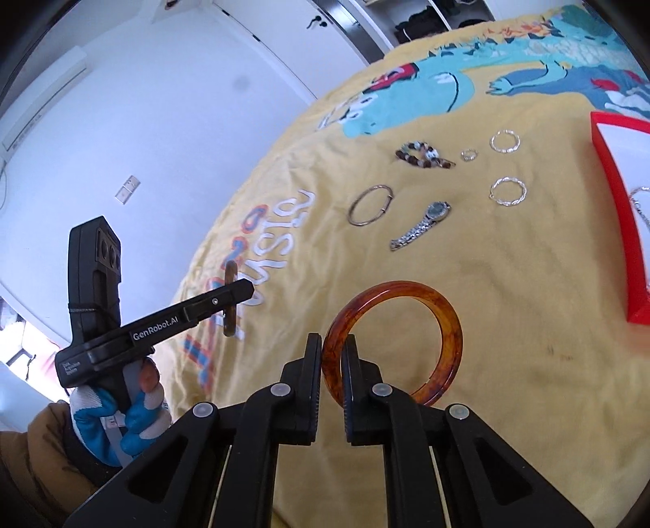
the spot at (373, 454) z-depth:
15 cm
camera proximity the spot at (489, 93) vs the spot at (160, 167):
the spot at (489, 93)
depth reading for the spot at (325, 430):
18 cm
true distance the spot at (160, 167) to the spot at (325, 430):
166 cm
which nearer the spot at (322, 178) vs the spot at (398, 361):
the spot at (398, 361)
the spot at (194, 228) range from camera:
140 cm
